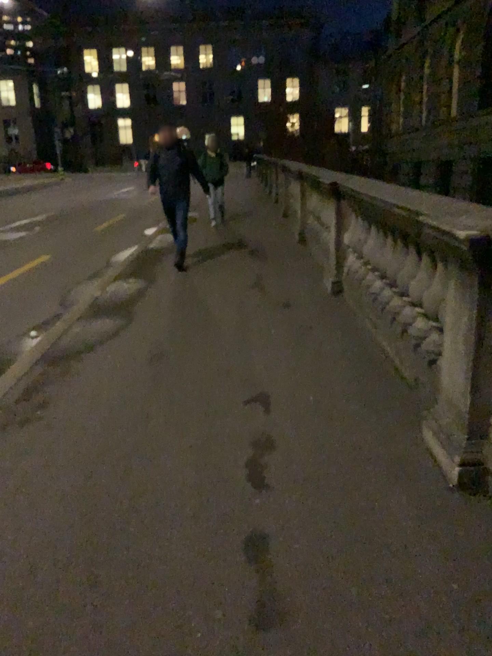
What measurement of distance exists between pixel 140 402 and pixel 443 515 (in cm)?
188

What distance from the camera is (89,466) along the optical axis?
2691 mm

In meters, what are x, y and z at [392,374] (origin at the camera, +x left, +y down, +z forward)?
(-0.91, 0.33, 3.39)

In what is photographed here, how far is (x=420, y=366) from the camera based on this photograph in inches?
125

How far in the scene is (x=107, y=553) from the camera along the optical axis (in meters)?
2.09

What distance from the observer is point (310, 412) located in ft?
10.0

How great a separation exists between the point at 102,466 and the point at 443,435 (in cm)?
159

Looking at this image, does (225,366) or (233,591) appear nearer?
(233,591)

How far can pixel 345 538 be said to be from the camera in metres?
2.05

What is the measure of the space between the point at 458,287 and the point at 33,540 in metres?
2.01

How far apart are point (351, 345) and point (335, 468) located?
1.58 meters

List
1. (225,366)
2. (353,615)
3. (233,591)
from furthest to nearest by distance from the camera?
(225,366) → (233,591) → (353,615)

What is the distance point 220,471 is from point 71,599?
2.87 feet

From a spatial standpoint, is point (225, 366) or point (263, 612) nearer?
point (263, 612)

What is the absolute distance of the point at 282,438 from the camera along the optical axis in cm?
282

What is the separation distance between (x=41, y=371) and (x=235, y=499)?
86.8 inches

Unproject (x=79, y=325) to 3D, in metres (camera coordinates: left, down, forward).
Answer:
(1.50, 0.04, 4.98)

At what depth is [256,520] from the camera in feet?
7.23

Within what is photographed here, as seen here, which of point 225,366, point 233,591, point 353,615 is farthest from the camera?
point 225,366

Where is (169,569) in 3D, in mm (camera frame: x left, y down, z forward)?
(273, 894, 1981)

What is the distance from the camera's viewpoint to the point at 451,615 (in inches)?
66.5

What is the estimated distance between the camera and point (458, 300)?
2.28 meters
